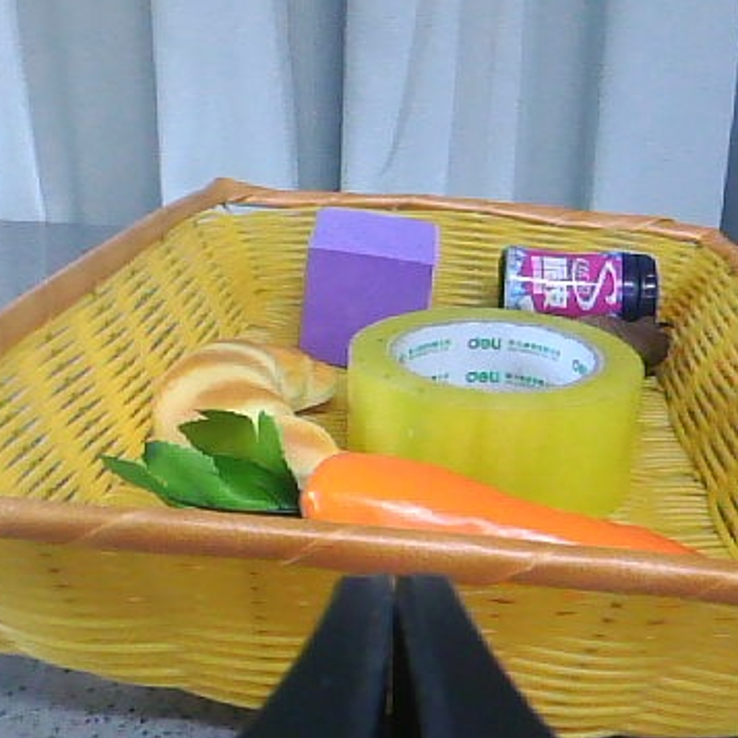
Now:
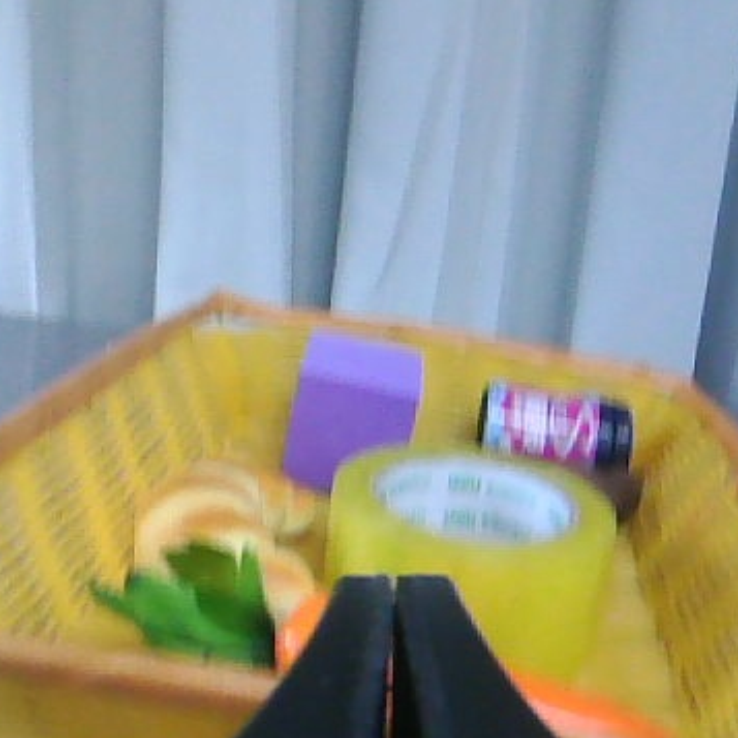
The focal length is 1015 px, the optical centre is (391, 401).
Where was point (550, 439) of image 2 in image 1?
[573, 293]
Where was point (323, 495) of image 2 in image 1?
[341, 364]
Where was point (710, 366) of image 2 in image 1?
[736, 218]
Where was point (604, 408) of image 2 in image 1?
[627, 262]
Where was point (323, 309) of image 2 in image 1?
[332, 191]
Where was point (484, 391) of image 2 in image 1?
[502, 253]
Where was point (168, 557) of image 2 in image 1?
[185, 429]
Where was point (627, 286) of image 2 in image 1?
[645, 139]
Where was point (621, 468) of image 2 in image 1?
[648, 315]
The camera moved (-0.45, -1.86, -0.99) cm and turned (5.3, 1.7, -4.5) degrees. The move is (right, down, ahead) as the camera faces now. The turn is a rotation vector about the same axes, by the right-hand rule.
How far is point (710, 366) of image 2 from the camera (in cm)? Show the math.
Same point in image 1: (736, 218)
Lens distortion: small
Without the rotation = (736, 218) rotated by (-5.3, -1.7, 4.5) degrees = (708, 341)
Disparity in y = 341 − 366 = -25 px
Pixels from centre = 341 − 401 = -60 px
Depth = (focal length × move down − pixels from centre × move ahead) ÷ disparity = (1015 × (-1.86) − (-60) × (-0.99)) ÷ (-25) = (-1887.9 − 59.4) ÷ (-25) = -1947.3 ÷ (-25) = 77.9 cm
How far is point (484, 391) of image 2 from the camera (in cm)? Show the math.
Same point in image 1: (502, 253)
Lens distortion: small
Without the rotation = (502, 253) rotated by (-5.3, -1.7, 4.5) degrees = (478, 356)
Disparity in y = 356 − 391 = -35 px
Pixels from centre = 356 − 401 = -45 px
Depth = (focal length × move down − pixels from centre × move ahead) ÷ disparity = (1015 × (-1.86) − (-45) × (-0.99)) ÷ (-35) = (-1887.9 − 44.55) ÷ (-35) = -1932.45 ÷ (-35) = 55.2 cm
